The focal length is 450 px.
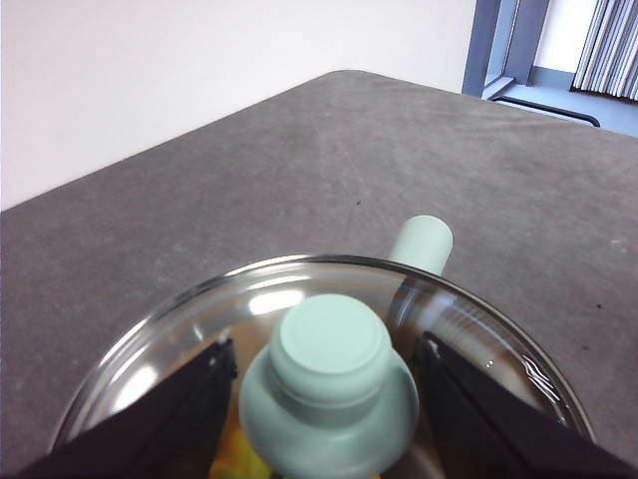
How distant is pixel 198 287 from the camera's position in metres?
0.167

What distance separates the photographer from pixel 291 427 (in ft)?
0.325

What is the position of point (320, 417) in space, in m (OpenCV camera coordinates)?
(-0.001, 0.037, 0.096)

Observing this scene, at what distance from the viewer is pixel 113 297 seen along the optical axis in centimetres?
38.3

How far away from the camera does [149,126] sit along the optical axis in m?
0.593

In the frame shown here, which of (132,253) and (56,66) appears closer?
(132,253)

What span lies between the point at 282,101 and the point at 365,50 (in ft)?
0.958

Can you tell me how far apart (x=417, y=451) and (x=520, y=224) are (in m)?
0.395

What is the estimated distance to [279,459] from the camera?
0.099m

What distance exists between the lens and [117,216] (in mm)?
478

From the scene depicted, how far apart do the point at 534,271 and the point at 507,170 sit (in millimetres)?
189

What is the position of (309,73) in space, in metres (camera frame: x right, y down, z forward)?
(-0.031, -0.298, 0.813)

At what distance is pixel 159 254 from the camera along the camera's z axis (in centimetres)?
42.9

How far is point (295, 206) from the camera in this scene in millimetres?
497

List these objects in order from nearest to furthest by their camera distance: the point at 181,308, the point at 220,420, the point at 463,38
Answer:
the point at 220,420, the point at 181,308, the point at 463,38

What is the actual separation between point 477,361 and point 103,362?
12.2 centimetres

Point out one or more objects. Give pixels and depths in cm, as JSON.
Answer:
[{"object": "knob", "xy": [329, 393], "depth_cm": 9.1}]

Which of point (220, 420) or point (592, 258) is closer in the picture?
point (220, 420)
